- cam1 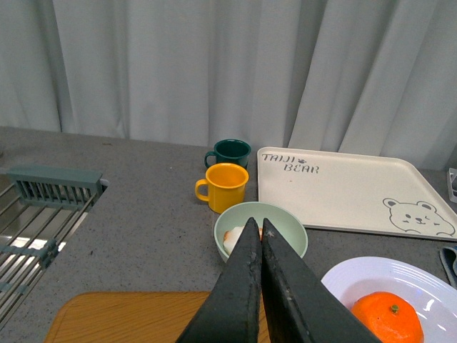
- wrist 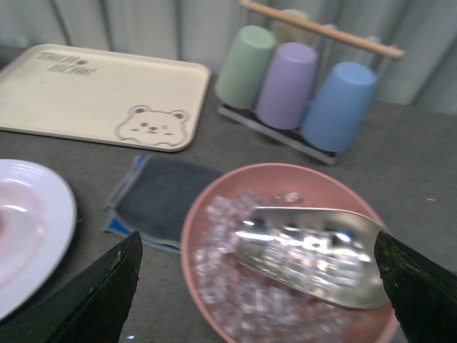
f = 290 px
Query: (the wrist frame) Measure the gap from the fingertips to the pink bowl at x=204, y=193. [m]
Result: Approximately 0.187 m
